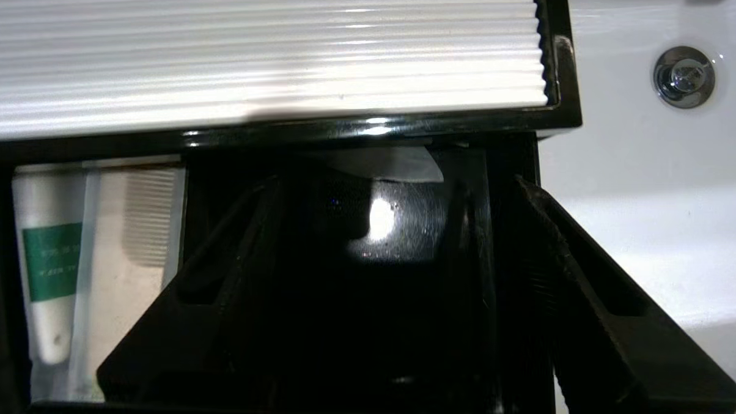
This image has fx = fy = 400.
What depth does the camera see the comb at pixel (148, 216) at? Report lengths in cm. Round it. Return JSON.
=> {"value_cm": 16}
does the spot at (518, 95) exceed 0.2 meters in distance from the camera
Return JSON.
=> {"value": false}
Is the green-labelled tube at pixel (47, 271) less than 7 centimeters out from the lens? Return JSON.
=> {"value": false}
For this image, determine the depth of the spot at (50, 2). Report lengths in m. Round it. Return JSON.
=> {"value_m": 0.12}
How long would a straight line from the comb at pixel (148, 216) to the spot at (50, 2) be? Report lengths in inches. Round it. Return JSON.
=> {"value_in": 3}
